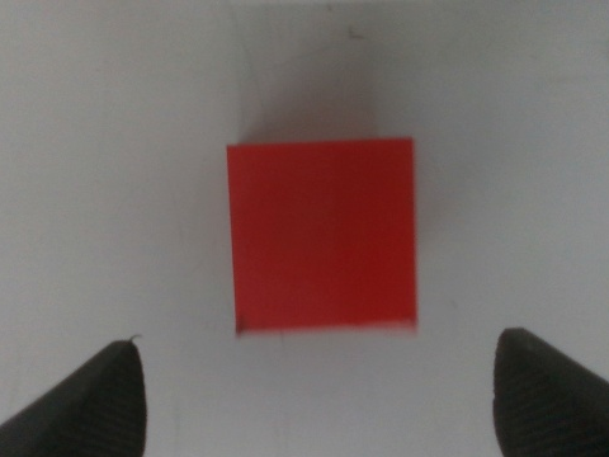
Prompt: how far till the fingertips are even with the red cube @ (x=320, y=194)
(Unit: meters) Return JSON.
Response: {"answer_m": 0.041}

